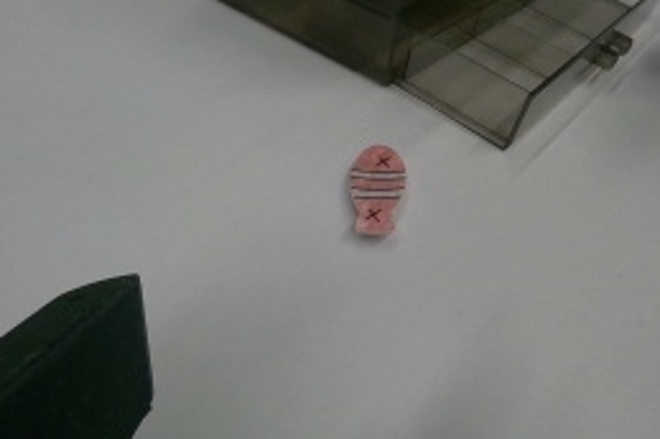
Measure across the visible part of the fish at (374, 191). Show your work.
True span ≈ 2.2 cm
Opposite edges: (350, 191), (403, 191)
Apparent span = 403 - 350 = 53 px
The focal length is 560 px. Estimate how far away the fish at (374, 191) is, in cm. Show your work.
Distance from the camera = focal length × true span / apparent span = 560 × 2.2 / 53 = 23.2 cm
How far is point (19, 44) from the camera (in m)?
0.26
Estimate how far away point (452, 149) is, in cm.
25.6
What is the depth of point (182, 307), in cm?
18.1
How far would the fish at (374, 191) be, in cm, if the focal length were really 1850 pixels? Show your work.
Distance from the camera = focal length × true span / apparent span = 1850 × 2.2 / 53 = 76.8 cm
